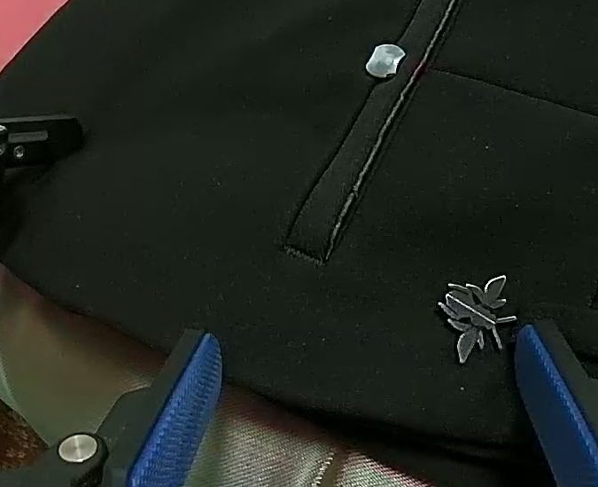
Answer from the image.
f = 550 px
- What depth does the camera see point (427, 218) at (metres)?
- 0.126 metres
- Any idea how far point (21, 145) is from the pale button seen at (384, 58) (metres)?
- 0.133 metres
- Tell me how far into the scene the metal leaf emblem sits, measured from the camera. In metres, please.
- 0.116 metres
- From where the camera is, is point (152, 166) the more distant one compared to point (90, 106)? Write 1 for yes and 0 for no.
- 0
